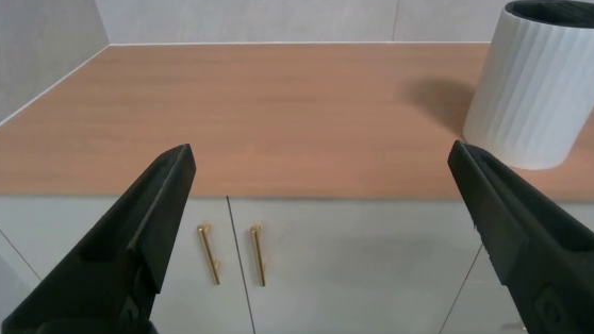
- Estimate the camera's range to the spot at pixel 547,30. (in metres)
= 0.395
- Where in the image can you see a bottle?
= not in frame
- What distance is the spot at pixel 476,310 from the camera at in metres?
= 0.706
